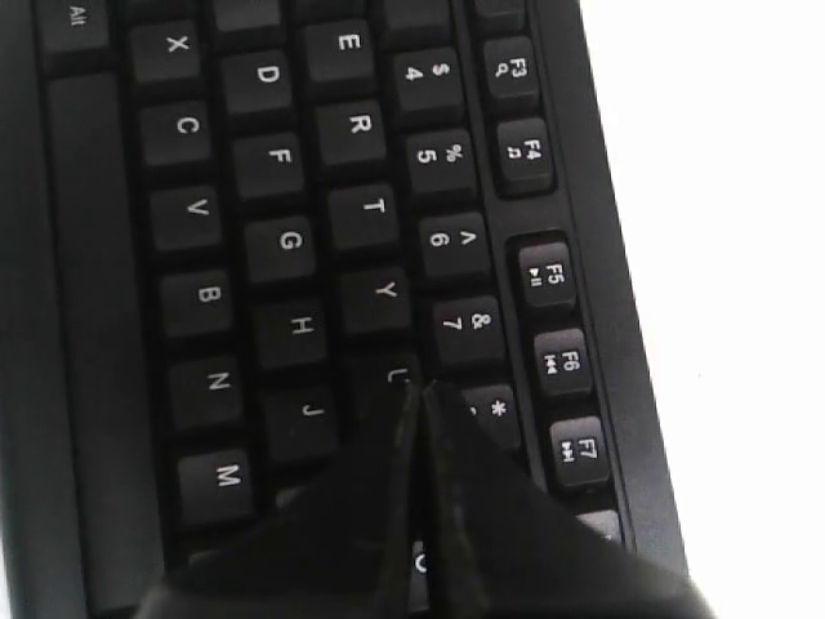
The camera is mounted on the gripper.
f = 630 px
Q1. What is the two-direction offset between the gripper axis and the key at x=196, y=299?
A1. 4.6 cm left / 2.4 cm up

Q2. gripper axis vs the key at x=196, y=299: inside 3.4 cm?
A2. no

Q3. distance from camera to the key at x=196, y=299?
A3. 13.4 cm

